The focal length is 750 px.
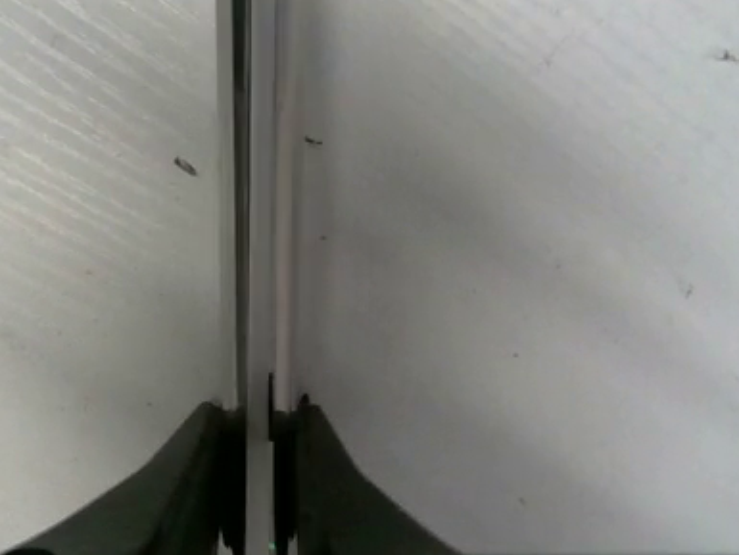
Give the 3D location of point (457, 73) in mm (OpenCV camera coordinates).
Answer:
(14, -33, 128)

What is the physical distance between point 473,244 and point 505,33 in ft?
0.117

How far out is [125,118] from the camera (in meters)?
0.126

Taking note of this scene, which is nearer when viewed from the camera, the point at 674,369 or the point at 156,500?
the point at 156,500

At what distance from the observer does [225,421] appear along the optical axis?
132 millimetres

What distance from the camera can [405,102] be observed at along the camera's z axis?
0.423ft

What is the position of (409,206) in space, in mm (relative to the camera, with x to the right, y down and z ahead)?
(7, -12, 135)

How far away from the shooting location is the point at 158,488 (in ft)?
0.311

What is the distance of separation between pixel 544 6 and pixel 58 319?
3.96 inches

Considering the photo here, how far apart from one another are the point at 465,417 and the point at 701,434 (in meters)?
0.048

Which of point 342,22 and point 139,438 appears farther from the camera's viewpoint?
point 139,438

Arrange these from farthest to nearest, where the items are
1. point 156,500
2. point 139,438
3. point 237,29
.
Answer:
1. point 139,438
2. point 237,29
3. point 156,500

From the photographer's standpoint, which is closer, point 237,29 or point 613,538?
point 237,29

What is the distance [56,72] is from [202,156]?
0.090 ft

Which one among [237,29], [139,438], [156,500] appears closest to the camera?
[156,500]

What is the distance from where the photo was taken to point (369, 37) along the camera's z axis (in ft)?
0.410

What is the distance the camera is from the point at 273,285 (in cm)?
13.8

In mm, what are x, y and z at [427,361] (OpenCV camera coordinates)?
(11, 16, 146)

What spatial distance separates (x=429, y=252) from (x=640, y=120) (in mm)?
41

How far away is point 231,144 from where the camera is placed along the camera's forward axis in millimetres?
129

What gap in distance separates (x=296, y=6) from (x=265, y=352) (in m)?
0.061

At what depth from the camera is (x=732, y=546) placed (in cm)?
16.7

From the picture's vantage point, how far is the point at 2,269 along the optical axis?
0.133m
